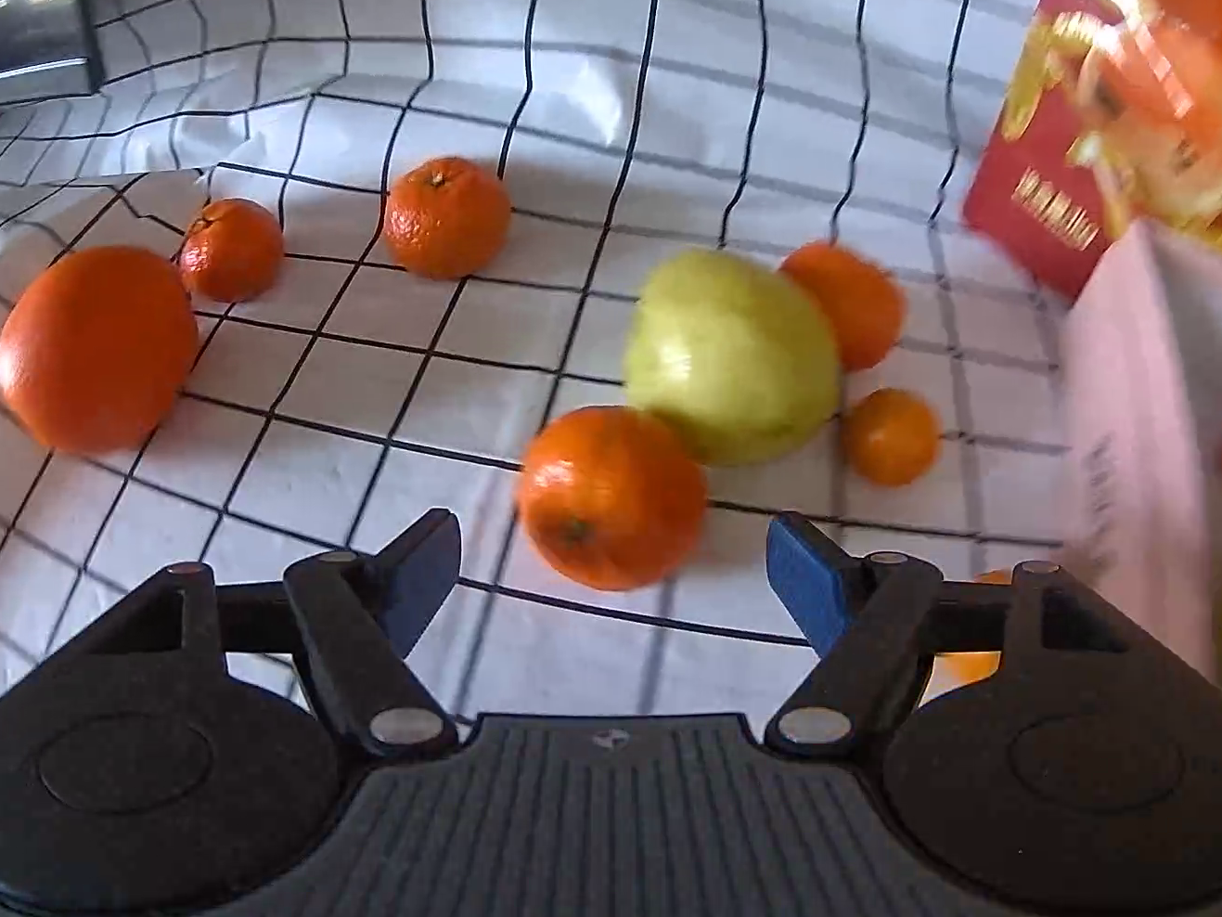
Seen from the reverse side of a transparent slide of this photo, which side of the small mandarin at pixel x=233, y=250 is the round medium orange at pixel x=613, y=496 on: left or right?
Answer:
left
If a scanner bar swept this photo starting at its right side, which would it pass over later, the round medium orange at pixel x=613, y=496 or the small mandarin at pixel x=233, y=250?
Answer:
the small mandarin
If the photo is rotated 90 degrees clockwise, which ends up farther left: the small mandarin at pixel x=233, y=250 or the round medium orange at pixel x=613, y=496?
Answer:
the round medium orange
